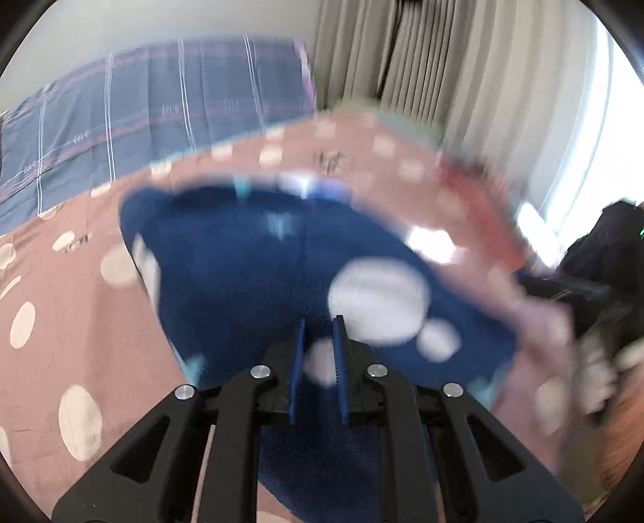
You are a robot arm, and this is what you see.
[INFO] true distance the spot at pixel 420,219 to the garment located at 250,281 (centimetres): 28.4
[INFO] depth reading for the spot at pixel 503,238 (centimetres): 31.4
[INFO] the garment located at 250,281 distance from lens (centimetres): 13.1
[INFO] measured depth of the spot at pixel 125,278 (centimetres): 22.0
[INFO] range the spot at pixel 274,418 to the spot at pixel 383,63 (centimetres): 137.2
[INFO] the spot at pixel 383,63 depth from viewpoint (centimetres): 90.9
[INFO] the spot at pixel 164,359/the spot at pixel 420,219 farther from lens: spot at pixel 420,219
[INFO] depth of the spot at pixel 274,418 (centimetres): 6.1
